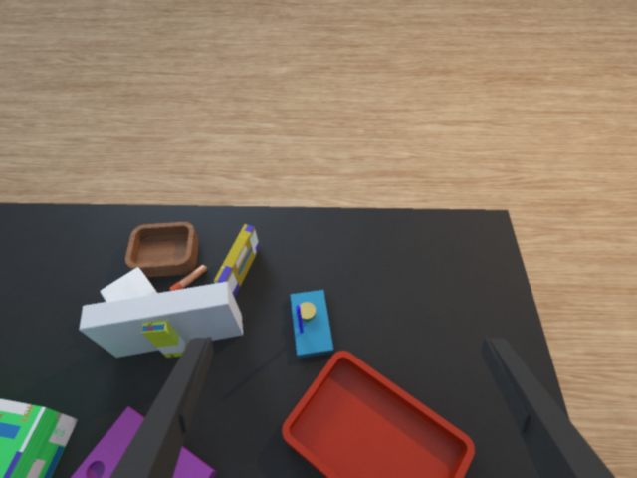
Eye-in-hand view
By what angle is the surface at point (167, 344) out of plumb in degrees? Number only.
0
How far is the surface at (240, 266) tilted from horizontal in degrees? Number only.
90
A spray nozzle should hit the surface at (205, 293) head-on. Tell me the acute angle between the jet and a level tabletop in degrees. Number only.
90
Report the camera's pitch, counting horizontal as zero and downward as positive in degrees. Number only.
56
